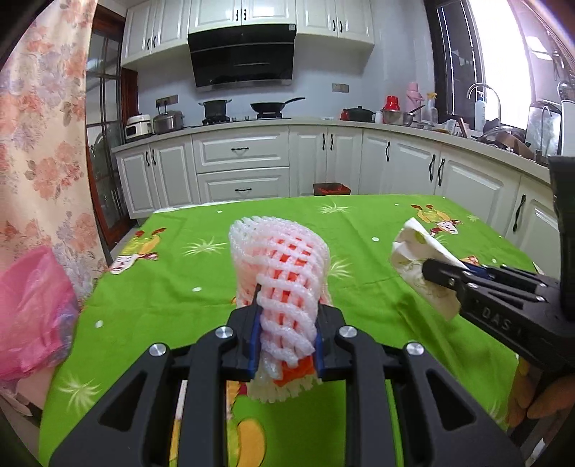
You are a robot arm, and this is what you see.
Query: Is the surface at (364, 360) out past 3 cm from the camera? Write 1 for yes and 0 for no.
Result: 1
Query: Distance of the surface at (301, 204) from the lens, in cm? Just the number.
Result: 46.6
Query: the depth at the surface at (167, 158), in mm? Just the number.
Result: 1485
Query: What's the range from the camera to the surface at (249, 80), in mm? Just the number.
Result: 1642
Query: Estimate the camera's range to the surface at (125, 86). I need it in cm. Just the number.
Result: 139.5
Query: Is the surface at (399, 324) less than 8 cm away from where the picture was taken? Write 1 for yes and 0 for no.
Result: 0
